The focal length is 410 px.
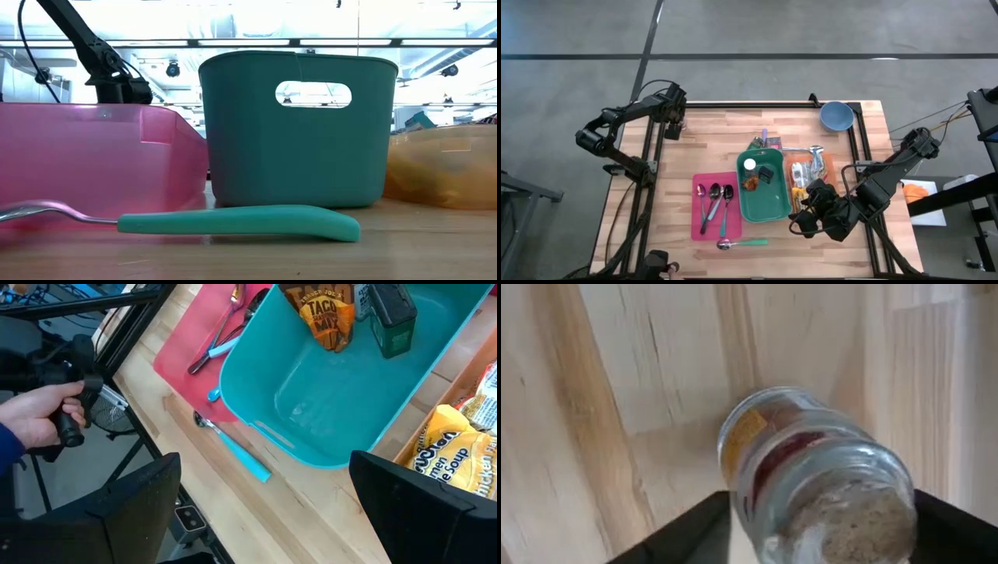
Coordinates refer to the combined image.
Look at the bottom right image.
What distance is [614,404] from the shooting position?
12.0 cm

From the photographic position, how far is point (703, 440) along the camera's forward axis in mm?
129

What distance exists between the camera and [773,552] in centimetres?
8.3

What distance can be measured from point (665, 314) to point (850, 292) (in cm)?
5.6

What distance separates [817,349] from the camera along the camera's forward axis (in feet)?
0.419

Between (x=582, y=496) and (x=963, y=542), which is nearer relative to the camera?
(x=963, y=542)

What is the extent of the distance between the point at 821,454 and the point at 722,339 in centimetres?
5.4

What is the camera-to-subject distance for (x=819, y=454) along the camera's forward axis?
0.083 meters

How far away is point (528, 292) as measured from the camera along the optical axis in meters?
0.107

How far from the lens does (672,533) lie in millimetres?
79

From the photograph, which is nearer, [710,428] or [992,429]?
[710,428]

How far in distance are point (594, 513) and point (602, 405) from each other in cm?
3.5

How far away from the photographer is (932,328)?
0.134 m

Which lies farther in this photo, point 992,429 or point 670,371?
point 992,429

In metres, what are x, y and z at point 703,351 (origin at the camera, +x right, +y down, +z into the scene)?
(-0.013, -0.021, 0.121)

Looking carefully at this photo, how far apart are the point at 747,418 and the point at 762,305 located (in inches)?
1.32

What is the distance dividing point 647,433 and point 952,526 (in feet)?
0.286

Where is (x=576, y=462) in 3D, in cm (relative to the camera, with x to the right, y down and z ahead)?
(-5.1, 1.1, 12.3)

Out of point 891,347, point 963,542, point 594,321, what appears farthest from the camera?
point 891,347

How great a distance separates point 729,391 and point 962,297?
0.279 ft

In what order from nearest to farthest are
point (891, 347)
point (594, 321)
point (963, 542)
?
point (963, 542), point (594, 321), point (891, 347)

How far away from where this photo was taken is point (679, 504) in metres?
0.134

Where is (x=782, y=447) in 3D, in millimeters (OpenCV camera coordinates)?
(8, 5, 92)
